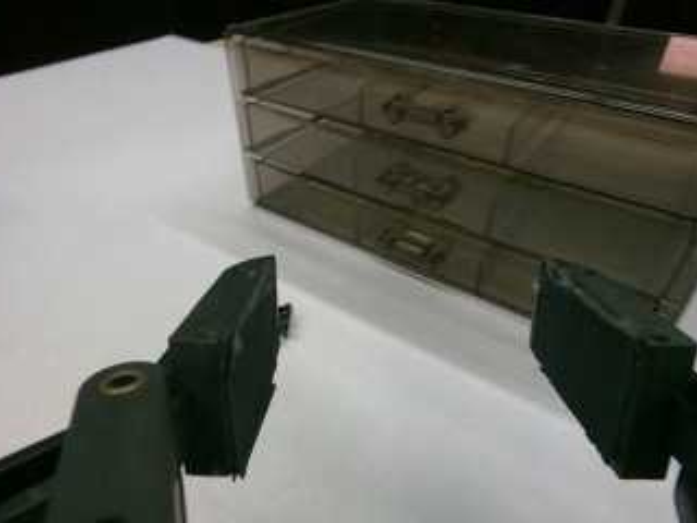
> Find the depth of the surface at column 231, row 417. In cm, please. Just the number.
7.3
> Need the closer of the surface at column 469, row 114 and the surface at column 449, row 321 to the camera.
surface at column 469, row 114
> Distance between the surface at column 367, row 341 and the surface at column 469, row 114 please
In cm, please. Just the number.
10.6
> how about the surface at column 290, row 284, is it farther than 15 centimeters from the camera
(yes/no)
yes
> What is the depth value of the surface at column 367, row 341? In cm, please. Just the number.
21.3
